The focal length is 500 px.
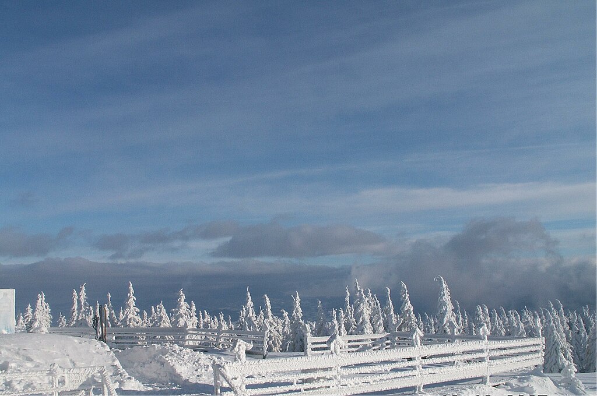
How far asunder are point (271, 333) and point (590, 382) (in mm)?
46521

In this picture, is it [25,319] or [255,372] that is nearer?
[255,372]

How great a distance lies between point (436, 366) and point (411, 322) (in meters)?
37.3

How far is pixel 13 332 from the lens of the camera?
26.1 m

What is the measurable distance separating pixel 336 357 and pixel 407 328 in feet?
156

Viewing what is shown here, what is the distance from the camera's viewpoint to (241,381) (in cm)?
1188

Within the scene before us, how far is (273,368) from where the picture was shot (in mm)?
12258

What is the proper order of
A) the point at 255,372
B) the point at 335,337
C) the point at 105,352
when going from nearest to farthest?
the point at 255,372 → the point at 335,337 → the point at 105,352

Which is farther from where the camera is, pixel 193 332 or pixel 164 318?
pixel 164 318

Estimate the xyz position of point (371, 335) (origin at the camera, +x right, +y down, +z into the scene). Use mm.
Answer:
(3554, 6698, 24203)

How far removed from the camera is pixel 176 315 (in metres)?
50.5

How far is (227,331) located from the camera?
26969 millimetres

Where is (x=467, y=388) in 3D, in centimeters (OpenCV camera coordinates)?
(541, 610, 1591)

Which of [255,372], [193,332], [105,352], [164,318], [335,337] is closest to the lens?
[255,372]

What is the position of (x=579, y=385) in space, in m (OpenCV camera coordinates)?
(9.63, 6.42, 17.06)

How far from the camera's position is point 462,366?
16.8 metres

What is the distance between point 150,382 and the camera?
18.1 meters

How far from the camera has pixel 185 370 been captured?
1862 cm

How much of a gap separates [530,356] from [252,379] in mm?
13034

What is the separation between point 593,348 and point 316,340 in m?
56.1

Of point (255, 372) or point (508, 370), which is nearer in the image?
point (255, 372)

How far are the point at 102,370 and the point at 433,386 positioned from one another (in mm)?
11102

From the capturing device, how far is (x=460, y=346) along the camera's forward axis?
16578 mm
